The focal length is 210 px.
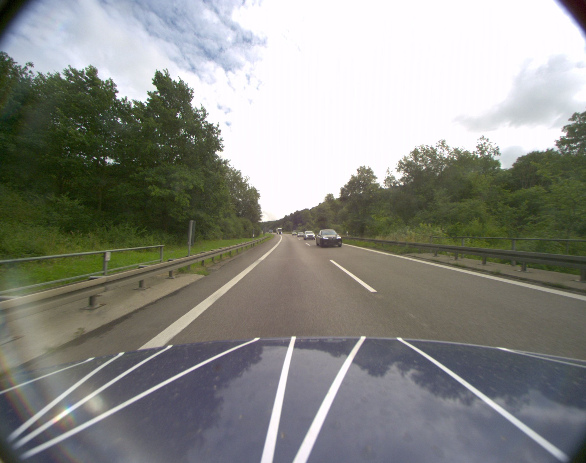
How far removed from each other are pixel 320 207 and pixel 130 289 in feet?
191

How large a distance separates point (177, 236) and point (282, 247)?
10.3 m

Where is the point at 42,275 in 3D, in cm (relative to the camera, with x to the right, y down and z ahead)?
(-884, 144, 723)

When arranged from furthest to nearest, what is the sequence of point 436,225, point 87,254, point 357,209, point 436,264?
1. point 357,209
2. point 436,225
3. point 87,254
4. point 436,264

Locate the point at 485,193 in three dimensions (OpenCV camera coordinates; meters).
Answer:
(25.88, -5.44, 27.86)

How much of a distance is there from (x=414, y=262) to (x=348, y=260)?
317cm

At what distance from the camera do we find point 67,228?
13.4m

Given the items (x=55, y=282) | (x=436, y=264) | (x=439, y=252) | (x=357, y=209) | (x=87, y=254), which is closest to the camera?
(x=55, y=282)

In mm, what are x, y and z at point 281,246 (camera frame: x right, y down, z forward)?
(-1487, 1467, 23866)

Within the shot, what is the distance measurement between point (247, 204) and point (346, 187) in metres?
36.8

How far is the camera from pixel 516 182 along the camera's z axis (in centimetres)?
4319

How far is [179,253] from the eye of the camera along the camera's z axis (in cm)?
1451

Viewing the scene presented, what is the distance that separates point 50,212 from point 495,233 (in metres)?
31.4

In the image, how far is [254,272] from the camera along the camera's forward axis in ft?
29.5

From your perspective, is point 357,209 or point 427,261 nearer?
point 427,261

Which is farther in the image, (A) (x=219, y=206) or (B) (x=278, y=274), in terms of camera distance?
(A) (x=219, y=206)

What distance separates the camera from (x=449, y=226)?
21.0 meters

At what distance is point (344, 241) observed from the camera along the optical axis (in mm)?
25807

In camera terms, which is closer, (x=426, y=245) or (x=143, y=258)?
(x=143, y=258)

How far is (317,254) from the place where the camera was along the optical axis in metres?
15.0

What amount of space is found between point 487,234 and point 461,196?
16.2 m

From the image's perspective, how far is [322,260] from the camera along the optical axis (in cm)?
1213

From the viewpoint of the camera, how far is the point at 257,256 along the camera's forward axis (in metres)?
14.7
